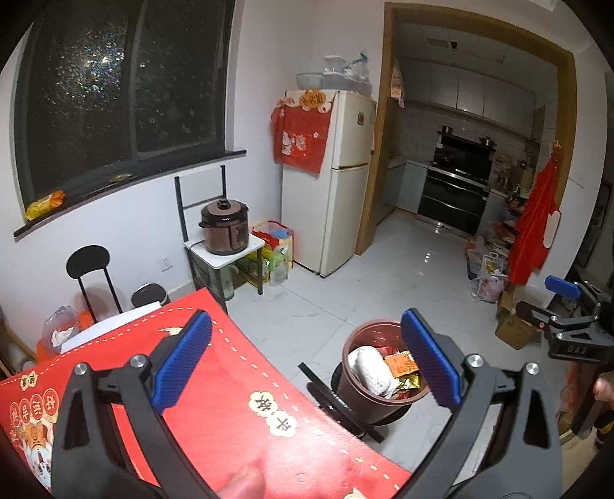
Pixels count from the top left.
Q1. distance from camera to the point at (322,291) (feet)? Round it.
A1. 6

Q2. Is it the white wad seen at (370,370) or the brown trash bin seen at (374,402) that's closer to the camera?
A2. brown trash bin

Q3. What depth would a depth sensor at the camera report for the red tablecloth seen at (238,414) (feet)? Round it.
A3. 1

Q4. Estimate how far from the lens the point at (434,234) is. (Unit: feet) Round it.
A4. 9

